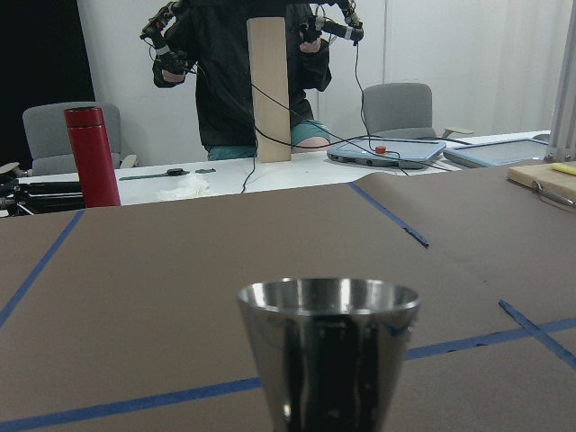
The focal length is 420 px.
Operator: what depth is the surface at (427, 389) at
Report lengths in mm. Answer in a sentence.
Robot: The distance from the camera to the surface at (427, 389) is 261 mm.
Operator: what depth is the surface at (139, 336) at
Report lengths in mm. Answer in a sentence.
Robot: The distance from the camera to the surface at (139, 336) is 323 mm.
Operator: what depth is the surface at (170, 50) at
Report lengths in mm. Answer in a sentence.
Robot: The distance from the camera to the surface at (170, 50) is 1330 mm.
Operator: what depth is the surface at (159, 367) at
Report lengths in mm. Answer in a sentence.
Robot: The distance from the camera to the surface at (159, 367) is 290 mm.
